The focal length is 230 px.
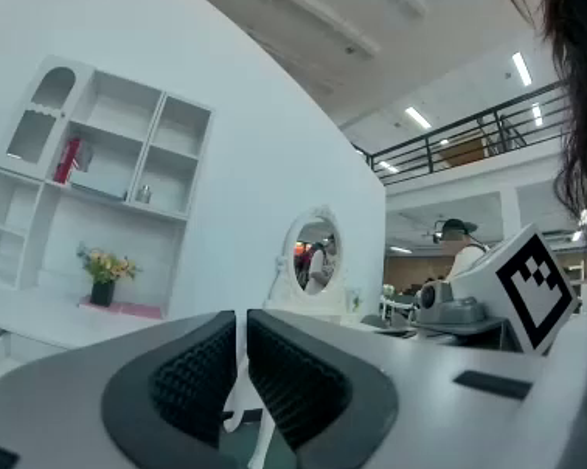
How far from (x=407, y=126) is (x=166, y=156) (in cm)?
639.1

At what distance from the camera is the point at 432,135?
142.82 inches

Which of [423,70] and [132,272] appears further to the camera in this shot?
[423,70]

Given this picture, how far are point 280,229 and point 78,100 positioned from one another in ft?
4.525

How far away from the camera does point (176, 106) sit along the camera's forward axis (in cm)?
102.1

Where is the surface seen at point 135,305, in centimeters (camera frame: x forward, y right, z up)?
(100.7, -77.3, -38.8)

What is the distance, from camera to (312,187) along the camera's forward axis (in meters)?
1.751

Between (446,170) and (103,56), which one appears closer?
(103,56)

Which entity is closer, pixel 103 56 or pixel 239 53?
pixel 103 56

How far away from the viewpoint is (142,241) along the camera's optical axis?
1.060 m

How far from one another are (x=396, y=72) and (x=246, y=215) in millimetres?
4784

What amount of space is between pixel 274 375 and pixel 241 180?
55.03 inches

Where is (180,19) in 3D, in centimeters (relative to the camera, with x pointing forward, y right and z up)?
(114.0, -74.4, 156.9)

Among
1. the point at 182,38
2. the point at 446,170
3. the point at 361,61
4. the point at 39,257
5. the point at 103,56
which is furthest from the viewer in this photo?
the point at 361,61

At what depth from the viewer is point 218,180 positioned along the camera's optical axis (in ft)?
4.282

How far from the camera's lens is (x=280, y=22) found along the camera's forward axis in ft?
11.930

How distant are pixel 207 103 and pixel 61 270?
4.268ft

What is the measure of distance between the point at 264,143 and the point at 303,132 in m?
0.395

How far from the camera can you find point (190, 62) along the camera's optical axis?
1.194 meters

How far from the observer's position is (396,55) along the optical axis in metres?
3.985

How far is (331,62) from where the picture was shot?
14.947ft

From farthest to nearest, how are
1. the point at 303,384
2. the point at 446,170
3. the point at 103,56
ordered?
the point at 446,170, the point at 103,56, the point at 303,384

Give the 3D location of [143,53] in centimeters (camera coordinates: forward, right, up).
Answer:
(100.1, -89.6, 113.8)
